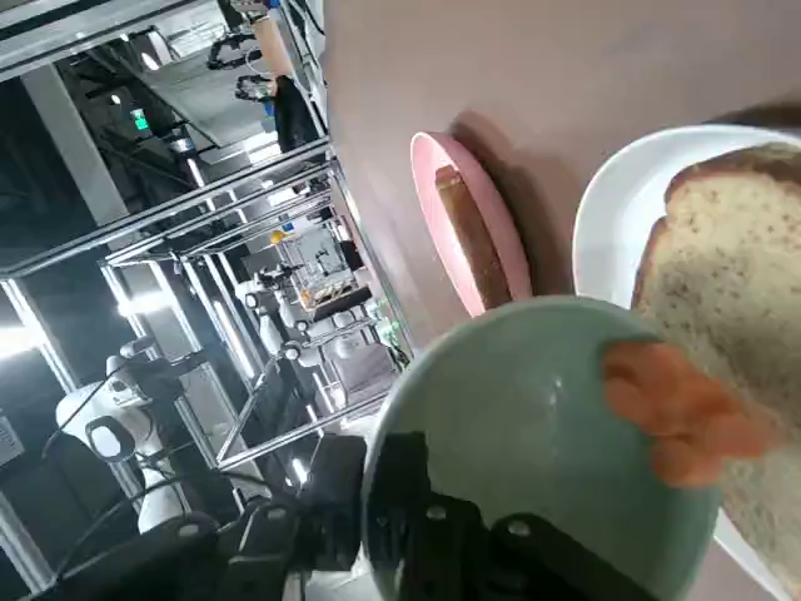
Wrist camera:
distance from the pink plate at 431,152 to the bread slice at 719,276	12.0 inches.
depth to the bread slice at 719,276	5.6 inches.
